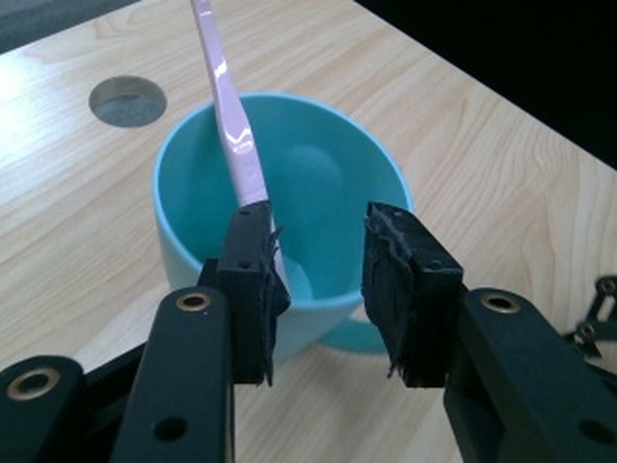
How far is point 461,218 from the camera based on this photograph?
0.959 feet

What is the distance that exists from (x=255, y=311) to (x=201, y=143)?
9.8 cm

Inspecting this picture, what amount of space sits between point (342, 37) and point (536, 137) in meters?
0.187

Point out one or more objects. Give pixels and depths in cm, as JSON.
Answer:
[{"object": "teal cup", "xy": [299, 182], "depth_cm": 19.1}, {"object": "pale pink stick", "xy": [226, 116], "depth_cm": 15.4}]

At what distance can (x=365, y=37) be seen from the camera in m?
0.384

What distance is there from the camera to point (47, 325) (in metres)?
0.187

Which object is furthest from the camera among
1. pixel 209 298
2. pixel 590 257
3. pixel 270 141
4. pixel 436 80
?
pixel 436 80

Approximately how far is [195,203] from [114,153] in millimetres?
110

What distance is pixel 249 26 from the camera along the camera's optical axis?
13.89 inches

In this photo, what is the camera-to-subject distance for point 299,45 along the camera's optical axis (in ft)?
1.164

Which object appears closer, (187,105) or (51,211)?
(51,211)

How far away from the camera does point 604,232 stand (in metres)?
0.322

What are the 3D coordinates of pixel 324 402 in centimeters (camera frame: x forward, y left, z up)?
(20.4, -0.8, -8.3)

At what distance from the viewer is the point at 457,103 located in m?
0.364

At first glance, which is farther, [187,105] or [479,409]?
[187,105]

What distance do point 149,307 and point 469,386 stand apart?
168mm

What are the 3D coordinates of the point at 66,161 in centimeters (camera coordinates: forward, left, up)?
(23.7, 14.3, 4.2)

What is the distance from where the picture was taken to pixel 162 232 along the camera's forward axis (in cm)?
12.1
